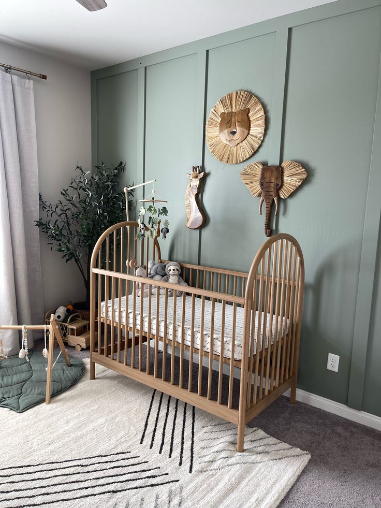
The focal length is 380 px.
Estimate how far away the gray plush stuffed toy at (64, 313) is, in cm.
324.0
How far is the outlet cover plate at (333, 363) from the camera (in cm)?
226.2
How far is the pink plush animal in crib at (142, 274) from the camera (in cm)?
270.9
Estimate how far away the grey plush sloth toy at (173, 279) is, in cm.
273.0
